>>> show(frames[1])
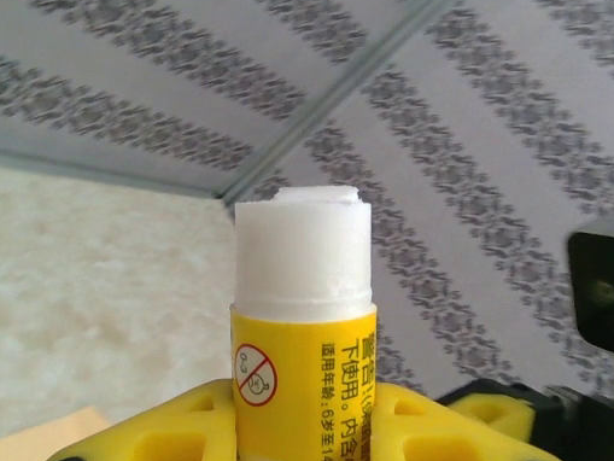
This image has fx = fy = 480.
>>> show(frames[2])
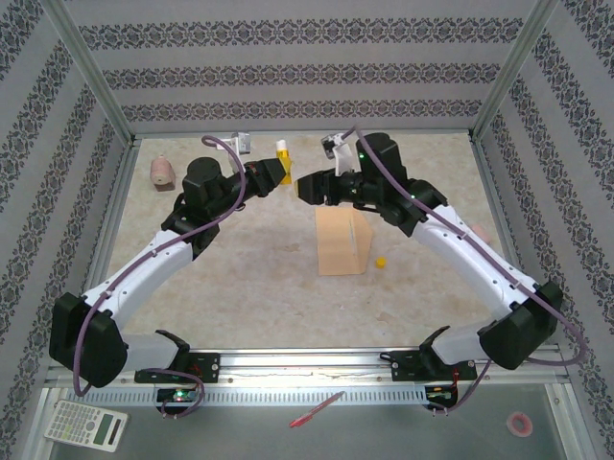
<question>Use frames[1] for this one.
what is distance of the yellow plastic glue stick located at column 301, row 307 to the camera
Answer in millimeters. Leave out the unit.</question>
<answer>72</answer>
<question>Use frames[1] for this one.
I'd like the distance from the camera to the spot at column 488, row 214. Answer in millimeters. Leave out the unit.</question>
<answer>700</answer>
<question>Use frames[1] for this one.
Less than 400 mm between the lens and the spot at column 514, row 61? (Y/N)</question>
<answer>N</answer>
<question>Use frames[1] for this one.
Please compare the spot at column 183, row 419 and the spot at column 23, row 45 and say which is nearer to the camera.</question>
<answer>spot at column 183, row 419</answer>
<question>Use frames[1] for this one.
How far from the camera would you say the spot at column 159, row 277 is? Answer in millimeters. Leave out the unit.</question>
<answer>599</answer>
